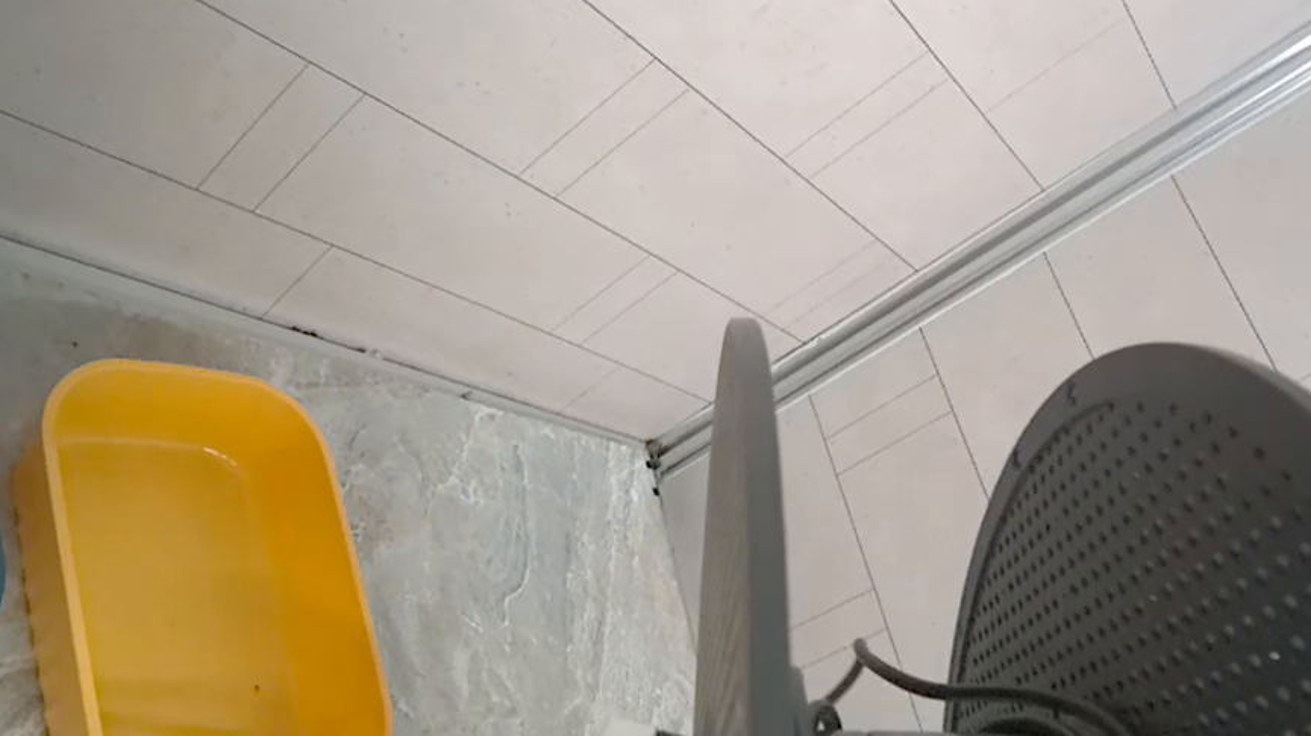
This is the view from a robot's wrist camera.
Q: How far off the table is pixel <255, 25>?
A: 19.7 cm
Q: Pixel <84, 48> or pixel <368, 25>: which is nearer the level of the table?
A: Pixel <84, 48>
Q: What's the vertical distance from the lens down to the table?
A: 54.9 cm
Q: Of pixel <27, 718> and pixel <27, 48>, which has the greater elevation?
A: Pixel <27, 48>
